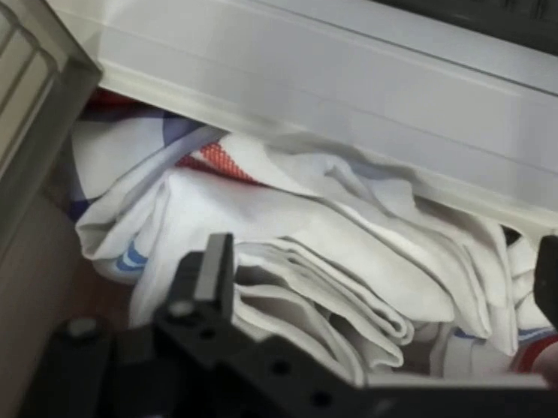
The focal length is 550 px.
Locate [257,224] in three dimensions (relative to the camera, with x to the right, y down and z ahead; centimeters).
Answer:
(-0.8, 0.6, 21.9)

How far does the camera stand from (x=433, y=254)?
0.748 feet

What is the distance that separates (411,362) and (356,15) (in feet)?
0.660

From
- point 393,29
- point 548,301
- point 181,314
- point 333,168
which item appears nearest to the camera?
point 181,314

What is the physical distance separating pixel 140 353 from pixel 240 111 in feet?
0.406

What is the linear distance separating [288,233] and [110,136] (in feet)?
0.309

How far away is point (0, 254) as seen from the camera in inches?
7.32

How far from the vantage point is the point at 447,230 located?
0.212 meters

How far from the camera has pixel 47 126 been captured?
0.209 metres

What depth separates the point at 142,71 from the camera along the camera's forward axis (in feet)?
0.727

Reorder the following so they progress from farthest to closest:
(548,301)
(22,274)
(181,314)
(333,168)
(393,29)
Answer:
(22,274), (393,29), (333,168), (548,301), (181,314)

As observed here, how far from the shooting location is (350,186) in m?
0.190

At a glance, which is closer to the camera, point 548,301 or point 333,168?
point 548,301

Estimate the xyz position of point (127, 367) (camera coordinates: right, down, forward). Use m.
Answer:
(-0.030, 0.032, 0.111)

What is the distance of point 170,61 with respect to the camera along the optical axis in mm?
221

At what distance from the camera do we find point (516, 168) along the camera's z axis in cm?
19.5

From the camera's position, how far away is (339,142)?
0.205m

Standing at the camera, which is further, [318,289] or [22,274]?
[22,274]

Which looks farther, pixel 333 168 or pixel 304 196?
pixel 304 196

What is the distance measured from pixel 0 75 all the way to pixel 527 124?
19.0 centimetres

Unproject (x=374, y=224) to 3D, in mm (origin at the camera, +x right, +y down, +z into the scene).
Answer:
(40, 6, 230)

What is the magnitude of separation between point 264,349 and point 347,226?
0.139 m

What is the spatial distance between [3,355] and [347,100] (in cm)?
23.5
